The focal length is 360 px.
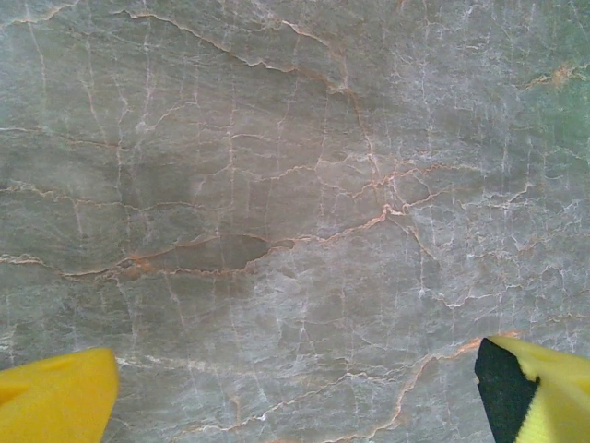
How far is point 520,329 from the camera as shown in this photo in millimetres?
237

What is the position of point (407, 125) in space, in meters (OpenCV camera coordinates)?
(0.062, -0.051, 0.191)

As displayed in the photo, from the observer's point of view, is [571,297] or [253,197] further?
[571,297]

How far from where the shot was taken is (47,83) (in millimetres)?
134

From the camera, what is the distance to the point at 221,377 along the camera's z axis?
0.555 ft

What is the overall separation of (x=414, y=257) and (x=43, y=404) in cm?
17.8

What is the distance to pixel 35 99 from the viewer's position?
0.13m

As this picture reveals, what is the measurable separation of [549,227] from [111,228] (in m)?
0.26

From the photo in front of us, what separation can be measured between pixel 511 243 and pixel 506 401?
0.589 ft

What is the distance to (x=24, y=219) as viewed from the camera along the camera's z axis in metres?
0.14

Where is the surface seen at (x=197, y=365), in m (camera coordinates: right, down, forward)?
(-0.042, 0.065, 0.165)

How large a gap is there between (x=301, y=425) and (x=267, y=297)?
0.238ft

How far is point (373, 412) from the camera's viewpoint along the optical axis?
0.20 m

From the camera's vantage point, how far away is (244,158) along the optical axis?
0.16 m

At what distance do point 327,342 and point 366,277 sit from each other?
3.9 cm

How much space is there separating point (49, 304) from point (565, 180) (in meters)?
0.30

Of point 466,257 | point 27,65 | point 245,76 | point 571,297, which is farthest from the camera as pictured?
point 571,297

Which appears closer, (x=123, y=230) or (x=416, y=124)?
(x=123, y=230)

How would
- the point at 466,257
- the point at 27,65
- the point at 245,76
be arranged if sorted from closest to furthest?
the point at 27,65 < the point at 245,76 < the point at 466,257

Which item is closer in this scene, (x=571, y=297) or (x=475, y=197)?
(x=475, y=197)

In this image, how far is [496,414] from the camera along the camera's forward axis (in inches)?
3.12

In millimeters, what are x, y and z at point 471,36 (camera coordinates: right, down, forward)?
(101, -104, 200)

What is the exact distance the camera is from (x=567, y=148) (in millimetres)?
236
